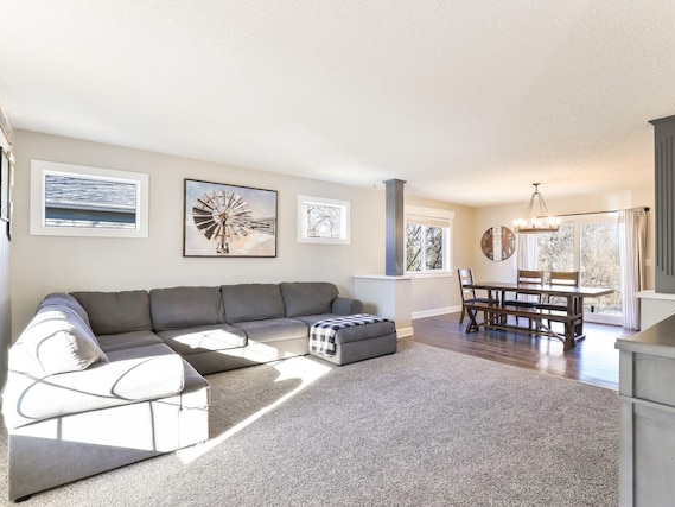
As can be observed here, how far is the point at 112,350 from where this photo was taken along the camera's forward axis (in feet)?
9.09

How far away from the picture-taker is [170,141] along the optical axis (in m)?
3.74

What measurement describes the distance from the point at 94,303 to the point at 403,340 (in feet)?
12.1

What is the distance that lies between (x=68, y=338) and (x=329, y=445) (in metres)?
1.57

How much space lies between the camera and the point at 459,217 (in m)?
7.84

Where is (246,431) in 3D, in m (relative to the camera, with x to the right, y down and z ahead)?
(-0.60, 1.17, 2.38)

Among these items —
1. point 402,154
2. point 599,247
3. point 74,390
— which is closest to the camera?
point 74,390

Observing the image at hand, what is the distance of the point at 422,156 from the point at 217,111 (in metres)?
2.30

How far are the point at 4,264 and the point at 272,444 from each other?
2636 mm

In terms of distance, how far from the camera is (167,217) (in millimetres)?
4175

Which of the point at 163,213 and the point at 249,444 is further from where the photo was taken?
the point at 163,213

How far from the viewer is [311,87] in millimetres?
2511

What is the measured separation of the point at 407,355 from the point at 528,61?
3138 millimetres

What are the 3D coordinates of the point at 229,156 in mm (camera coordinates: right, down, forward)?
(-1268, -1145, 4257)

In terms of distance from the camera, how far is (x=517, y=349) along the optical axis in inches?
177

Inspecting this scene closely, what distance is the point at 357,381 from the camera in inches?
131

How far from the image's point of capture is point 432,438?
2293mm

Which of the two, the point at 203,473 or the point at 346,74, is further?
the point at 346,74

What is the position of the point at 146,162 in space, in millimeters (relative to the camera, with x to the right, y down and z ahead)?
(-2125, -1018, 4035)

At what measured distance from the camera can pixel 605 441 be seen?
88.5 inches

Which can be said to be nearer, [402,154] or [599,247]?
[402,154]

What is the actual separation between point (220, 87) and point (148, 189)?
202 centimetres

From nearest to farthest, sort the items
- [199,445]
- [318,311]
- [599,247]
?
[199,445]
[318,311]
[599,247]
